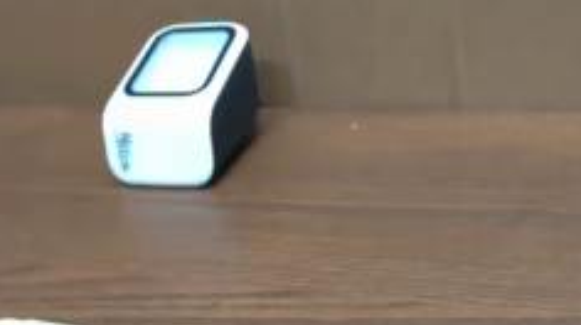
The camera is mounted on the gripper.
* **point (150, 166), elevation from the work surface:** 1.8 cm
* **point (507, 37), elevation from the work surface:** 5.9 cm
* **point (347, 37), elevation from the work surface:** 6.1 cm
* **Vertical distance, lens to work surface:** 26.1 cm
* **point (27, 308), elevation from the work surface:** 0.0 cm
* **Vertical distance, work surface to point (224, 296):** 0.0 cm
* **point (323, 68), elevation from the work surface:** 3.4 cm
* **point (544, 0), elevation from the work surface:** 8.7 cm
